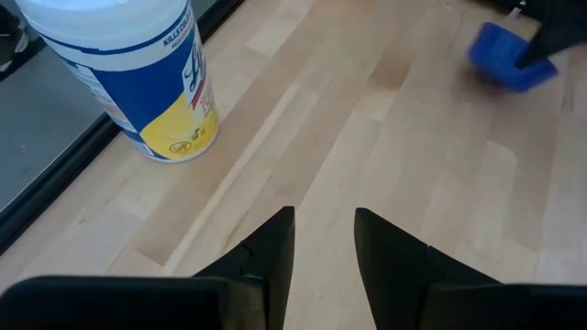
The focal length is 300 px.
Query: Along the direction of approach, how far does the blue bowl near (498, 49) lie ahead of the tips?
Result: 323 mm
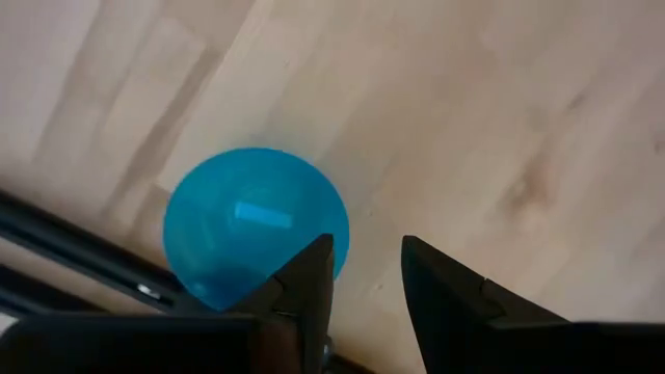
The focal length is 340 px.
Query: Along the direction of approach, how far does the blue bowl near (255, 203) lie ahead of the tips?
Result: 129 mm
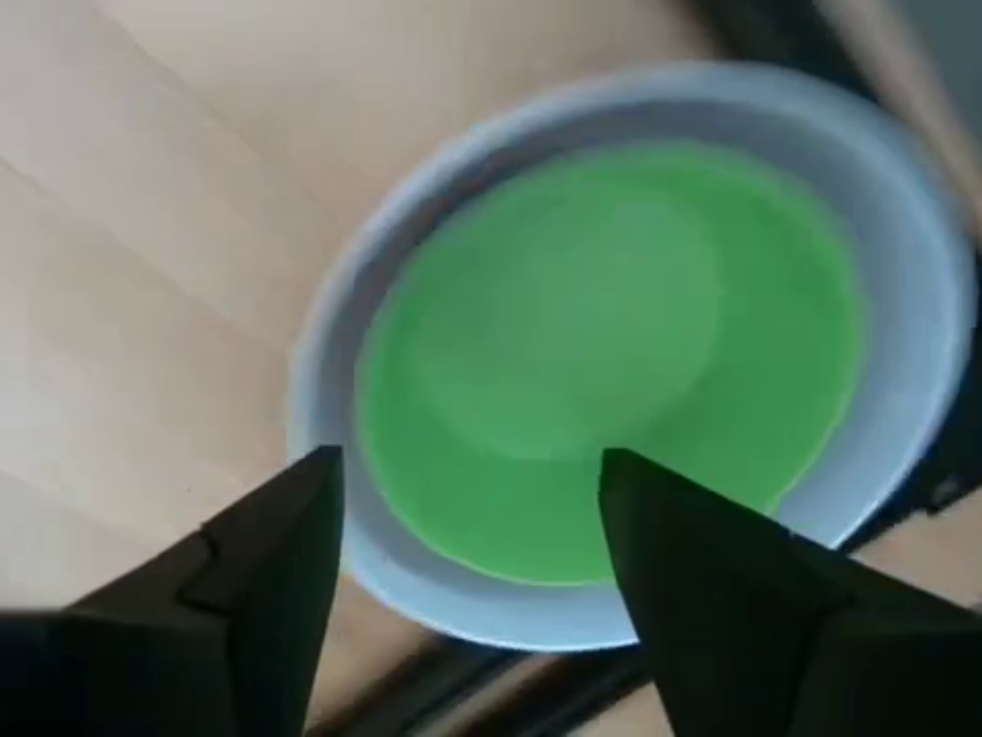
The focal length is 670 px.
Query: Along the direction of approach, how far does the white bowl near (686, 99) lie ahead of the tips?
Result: 52 mm
